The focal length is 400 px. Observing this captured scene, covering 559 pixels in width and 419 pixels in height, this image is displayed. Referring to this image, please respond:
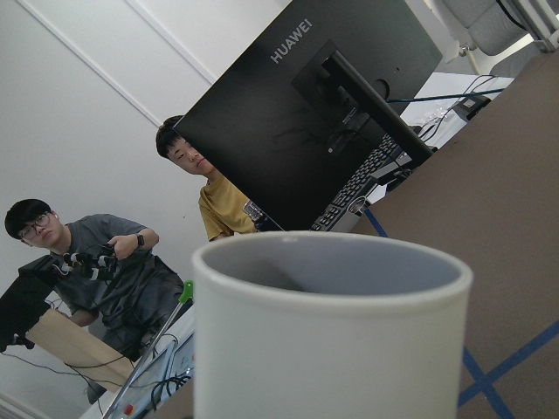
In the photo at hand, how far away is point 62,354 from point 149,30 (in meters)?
1.803

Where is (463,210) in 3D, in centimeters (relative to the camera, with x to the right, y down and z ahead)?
(23.6, 0.3, 52.1)

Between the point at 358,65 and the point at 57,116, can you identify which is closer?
the point at 358,65

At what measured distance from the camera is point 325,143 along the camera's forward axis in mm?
788

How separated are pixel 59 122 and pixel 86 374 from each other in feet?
5.358

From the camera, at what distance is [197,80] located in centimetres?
246.8

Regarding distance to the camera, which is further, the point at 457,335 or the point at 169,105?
the point at 169,105

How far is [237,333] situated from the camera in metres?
0.097

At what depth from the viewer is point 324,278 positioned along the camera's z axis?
162 mm

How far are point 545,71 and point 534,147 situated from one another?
0.176 meters

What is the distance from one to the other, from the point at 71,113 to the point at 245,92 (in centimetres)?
217.5

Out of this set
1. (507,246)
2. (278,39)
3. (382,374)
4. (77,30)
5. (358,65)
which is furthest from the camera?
(77,30)

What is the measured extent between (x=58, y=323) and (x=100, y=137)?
1.381 meters

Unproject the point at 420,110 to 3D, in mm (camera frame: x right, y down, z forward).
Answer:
(382, -267, 1103)

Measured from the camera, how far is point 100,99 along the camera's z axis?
2468 millimetres

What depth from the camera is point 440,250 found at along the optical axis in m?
0.504

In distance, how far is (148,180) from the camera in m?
2.648

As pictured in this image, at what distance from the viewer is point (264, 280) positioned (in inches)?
6.36

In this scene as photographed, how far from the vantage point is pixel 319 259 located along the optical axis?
0.161 m

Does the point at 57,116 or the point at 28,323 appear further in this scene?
the point at 57,116

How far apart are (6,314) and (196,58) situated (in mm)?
1677

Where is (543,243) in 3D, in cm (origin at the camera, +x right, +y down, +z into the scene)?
(25.6, 3.5, 39.2)

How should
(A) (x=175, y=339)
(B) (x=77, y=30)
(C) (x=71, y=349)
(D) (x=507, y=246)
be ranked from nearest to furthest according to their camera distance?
1. (D) (x=507, y=246)
2. (A) (x=175, y=339)
3. (C) (x=71, y=349)
4. (B) (x=77, y=30)
